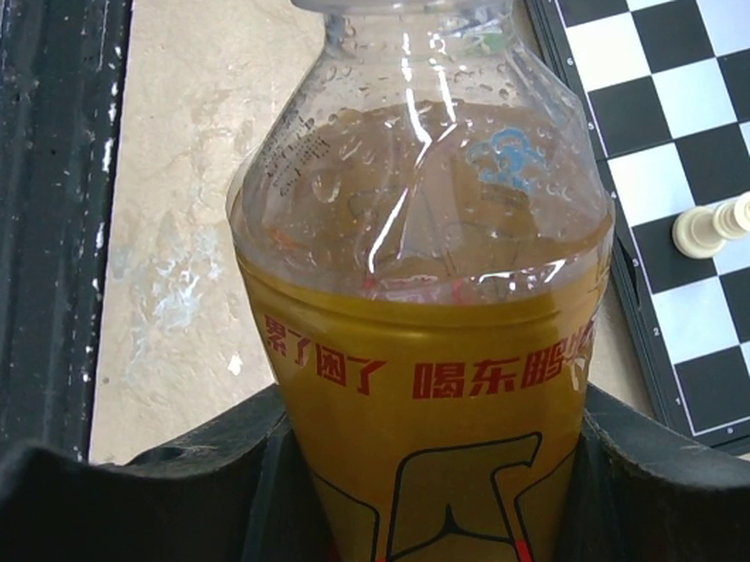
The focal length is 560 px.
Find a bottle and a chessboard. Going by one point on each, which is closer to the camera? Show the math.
Bottle: pixel (422, 205), depth ~ 6.5 cm
Chessboard: pixel (720, 57), depth ~ 28.5 cm
Depths: 6.5 < 28.5
Answer: bottle
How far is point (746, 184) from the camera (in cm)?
27.9
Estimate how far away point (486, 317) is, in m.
0.064
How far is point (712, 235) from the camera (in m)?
0.251
